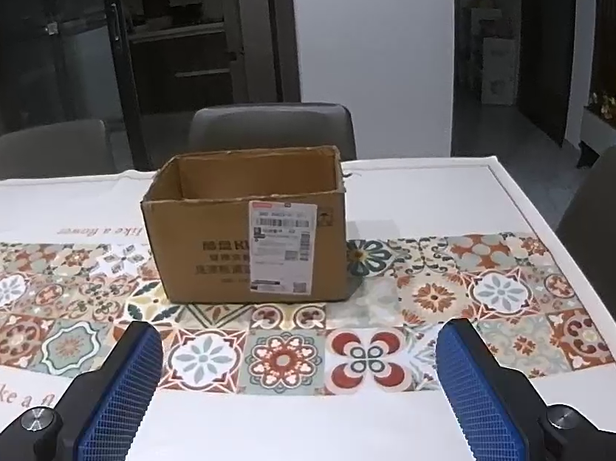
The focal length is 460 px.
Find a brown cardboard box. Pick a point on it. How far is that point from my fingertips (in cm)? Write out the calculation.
Where the fingertips would meet: pixel (301, 328), depth ≈ 12.9 cm
Brown cardboard box: pixel (194, 236), depth ≈ 51.9 cm
Forward = object depth - fingertip depth = 51.9 - 12.9 = 39.0 cm
Right of the fingertips ≈ -12.1 cm
Down from the fingertips ≈ 0.2 cm
Total distance = sqrt(forward^2 + right^2 + down^2) = sqrt(39.0^2 + (-12.1)^2 + 0.2^2) = 40.8 cm
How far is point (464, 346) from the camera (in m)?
0.097
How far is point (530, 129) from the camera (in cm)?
312.5
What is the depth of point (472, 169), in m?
0.871
